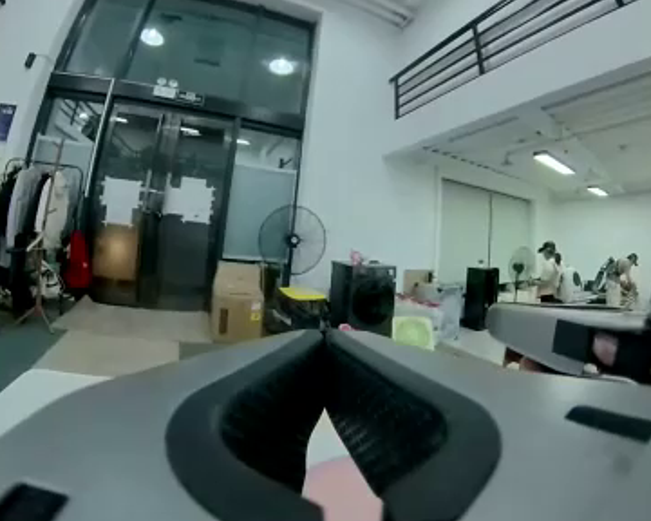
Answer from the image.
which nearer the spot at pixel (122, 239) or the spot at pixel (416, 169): spot at pixel (122, 239)
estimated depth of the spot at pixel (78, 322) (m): 2.4
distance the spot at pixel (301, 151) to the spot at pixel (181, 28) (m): 2.7
